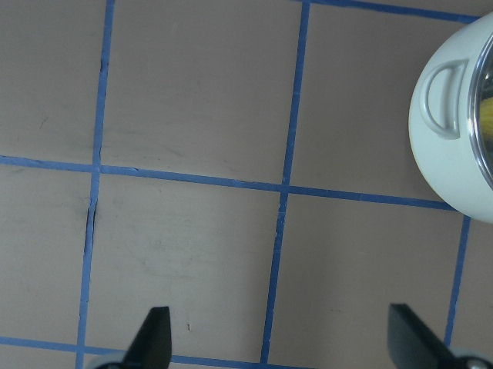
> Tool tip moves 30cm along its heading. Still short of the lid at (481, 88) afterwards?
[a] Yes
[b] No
b
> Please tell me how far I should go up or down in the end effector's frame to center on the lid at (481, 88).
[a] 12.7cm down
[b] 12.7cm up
b
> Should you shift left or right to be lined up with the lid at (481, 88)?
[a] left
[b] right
b
